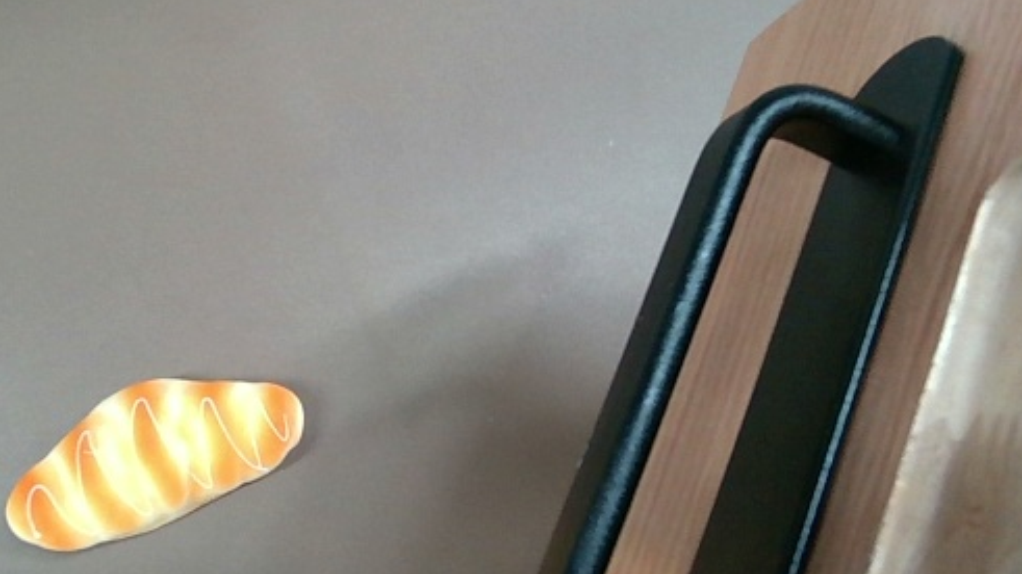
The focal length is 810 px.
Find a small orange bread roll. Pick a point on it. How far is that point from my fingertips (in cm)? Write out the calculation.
Where the fingertips would meet: pixel (330, 561), depth ≈ 16.3 cm
Small orange bread roll: pixel (157, 458), depth ≈ 35.3 cm
Forward = object depth − fingertip depth = 35.3 − 16.3 = 19.0 cm
Right of the fingertips ≈ -9.0 cm
Down from the fingertips ≈ 1.6 cm
Distance = √(forward² + right² + down²) = √(19.0² + (-9.0)² + 1.6²) = 21.1 cm
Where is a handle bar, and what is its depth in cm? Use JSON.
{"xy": [675, 321], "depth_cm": 13.7}
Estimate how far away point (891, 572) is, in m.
0.13
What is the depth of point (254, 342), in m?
0.39
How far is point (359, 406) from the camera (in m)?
0.39
